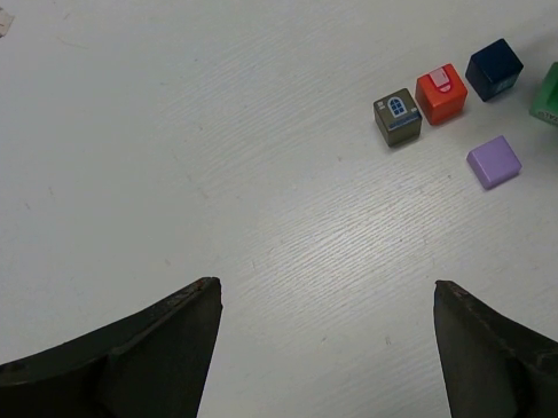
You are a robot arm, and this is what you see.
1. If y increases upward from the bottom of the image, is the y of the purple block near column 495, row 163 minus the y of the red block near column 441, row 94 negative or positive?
Negative.
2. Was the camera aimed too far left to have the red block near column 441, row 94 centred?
Yes.
